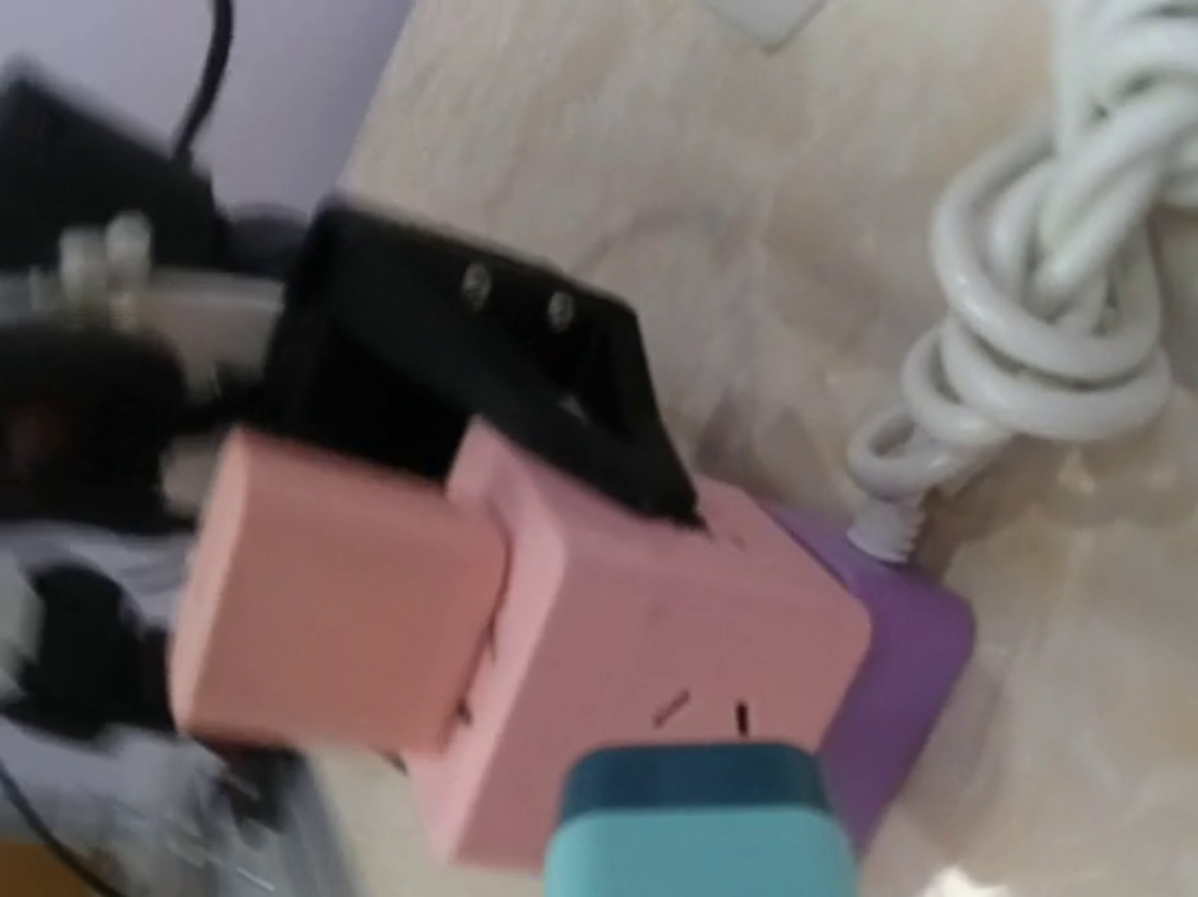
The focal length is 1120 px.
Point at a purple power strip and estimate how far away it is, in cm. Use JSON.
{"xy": [919, 649], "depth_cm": 20.5}
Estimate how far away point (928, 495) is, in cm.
23.1
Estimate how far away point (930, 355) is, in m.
0.191
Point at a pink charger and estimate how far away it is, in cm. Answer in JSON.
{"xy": [495, 627], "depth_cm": 16.5}
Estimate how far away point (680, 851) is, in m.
0.092
